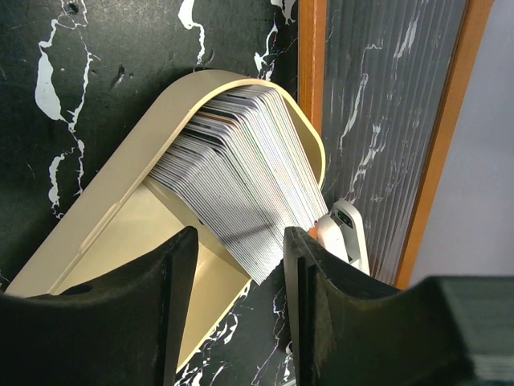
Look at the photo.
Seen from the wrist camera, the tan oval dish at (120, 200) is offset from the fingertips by 44mm left.
